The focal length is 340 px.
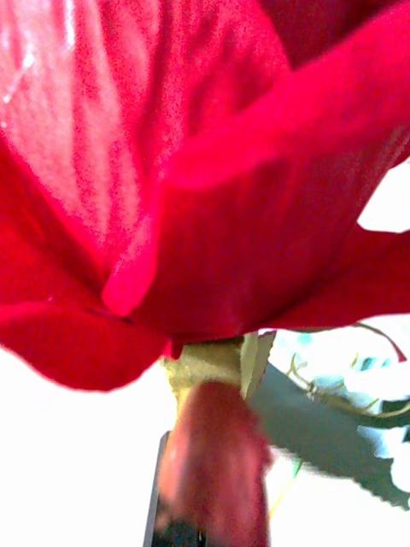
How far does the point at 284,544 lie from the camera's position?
0.847 feet

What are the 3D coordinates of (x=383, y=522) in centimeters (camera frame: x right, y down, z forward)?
(14.5, 20.0, 26.6)

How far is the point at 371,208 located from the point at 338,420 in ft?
0.61

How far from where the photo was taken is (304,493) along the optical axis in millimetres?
264

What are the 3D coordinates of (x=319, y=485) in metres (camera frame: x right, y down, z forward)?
(0.093, 0.169, 0.265)

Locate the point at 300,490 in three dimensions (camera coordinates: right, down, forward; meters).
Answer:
(0.077, 0.172, 0.264)

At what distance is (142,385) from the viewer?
0.868 feet

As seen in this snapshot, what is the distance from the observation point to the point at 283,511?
0.855 feet

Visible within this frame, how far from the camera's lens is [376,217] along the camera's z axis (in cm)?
29.6

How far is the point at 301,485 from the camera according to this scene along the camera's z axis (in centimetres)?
26.4

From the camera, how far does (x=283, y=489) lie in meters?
0.26

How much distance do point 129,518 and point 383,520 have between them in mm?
202

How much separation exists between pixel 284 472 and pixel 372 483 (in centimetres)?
7.4

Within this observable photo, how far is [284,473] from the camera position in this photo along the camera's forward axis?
26.4cm

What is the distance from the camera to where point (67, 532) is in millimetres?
247
